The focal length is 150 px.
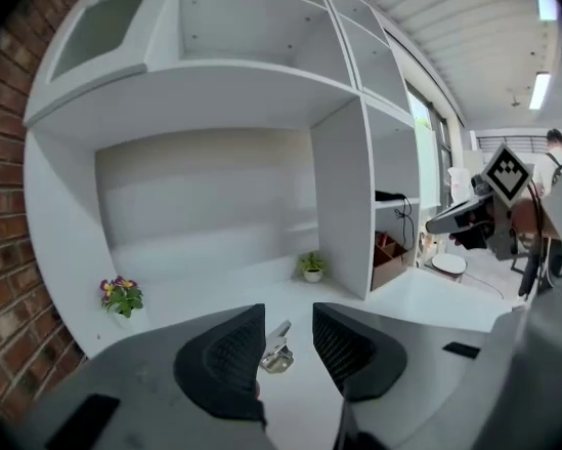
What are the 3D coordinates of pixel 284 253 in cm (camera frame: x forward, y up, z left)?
(61.9, -11.6, -1.2)

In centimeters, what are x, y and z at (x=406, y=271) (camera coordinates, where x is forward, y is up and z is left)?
(42.7, -15.6, -42.9)

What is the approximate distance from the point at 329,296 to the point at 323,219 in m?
0.23

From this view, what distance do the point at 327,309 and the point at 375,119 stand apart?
49.0cm

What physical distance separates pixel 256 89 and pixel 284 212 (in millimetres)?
415

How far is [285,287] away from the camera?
1.535ft

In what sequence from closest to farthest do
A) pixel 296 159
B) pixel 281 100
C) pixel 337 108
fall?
pixel 281 100 < pixel 337 108 < pixel 296 159

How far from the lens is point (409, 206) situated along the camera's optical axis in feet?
1.41

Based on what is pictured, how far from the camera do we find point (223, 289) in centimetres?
44.5

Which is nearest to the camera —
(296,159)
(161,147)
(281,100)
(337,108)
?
(281,100)

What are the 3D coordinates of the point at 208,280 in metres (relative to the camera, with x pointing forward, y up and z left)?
(0.429, -0.166, 0.220)

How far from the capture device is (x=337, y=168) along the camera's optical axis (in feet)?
1.28

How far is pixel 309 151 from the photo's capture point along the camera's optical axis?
59.8 cm

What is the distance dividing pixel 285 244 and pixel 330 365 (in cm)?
54.5

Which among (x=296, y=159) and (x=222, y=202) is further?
(x=296, y=159)

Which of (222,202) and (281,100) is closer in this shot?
(281,100)

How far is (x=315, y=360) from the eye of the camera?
8.63 inches

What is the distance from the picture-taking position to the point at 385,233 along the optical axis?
19.13 inches

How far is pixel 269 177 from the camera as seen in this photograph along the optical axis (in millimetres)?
556

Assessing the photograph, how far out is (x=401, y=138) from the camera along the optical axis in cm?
40.2

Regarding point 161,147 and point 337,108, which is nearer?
point 337,108

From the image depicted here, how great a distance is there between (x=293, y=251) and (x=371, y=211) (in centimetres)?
38.1

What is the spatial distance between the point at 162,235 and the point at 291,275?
459 millimetres
